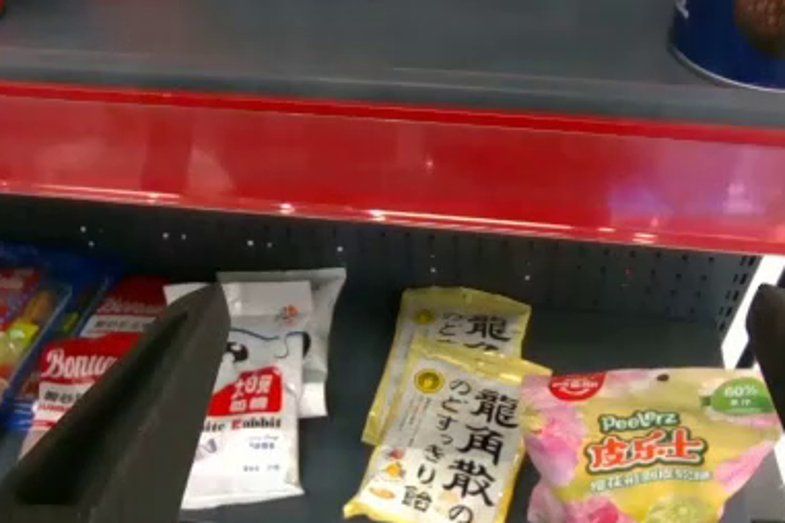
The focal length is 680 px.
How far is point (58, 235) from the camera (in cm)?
75.2
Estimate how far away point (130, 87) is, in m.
0.228
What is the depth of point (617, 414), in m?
0.443
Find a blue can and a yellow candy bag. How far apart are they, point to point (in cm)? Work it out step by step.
Blue can: pixel (779, 21), depth: about 19.7 cm
Yellow candy bag: pixel (450, 454), depth: about 58.5 cm
Offset in the image plane: about 21.4 cm
Depth offset = 58.5 - 19.7 = 38.8 cm
Distance = sqrt(offset in the image plane^2 + depth offset^2) = sqrt(21.4^2 + 38.8^2) = 44.3 cm
